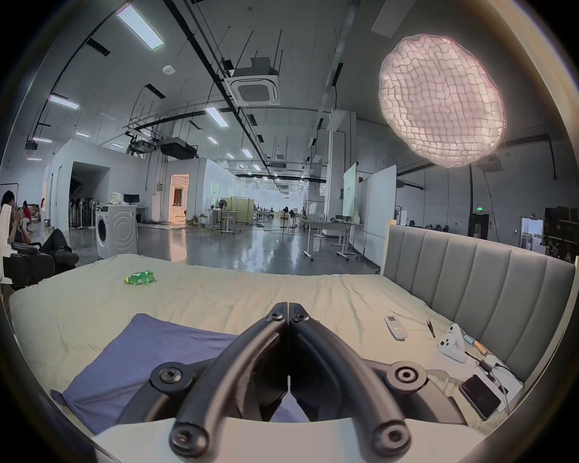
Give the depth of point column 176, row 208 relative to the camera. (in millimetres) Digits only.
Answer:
6504
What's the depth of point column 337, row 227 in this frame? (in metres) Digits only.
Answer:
3.335
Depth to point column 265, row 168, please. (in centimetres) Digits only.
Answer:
750.1
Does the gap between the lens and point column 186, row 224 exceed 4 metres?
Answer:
Yes.
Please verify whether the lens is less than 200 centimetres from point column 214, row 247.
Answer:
No.
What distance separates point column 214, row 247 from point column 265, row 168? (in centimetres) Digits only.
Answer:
516.5
